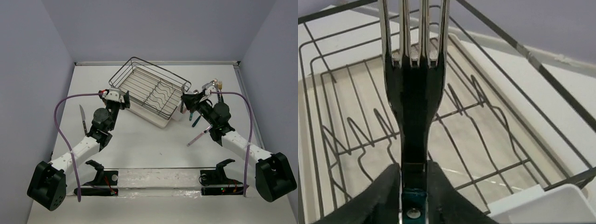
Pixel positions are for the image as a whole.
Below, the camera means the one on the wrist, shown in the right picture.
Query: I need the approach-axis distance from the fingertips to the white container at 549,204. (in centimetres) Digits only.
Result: 2.1
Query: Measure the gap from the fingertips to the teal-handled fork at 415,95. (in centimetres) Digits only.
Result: 4.1
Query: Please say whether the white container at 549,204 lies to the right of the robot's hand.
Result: Yes
